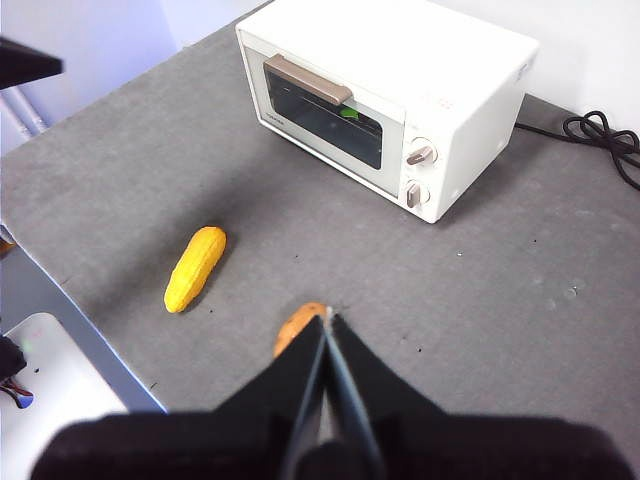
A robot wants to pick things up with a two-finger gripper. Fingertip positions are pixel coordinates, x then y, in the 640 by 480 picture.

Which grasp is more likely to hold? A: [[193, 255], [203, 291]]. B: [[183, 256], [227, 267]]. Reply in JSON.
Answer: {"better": "B", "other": "finger_hits_object"}

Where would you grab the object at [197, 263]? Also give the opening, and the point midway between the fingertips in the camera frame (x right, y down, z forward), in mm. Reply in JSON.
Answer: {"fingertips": [[175, 260], [231, 268]], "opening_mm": 85, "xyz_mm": [-176, 37, 637]}

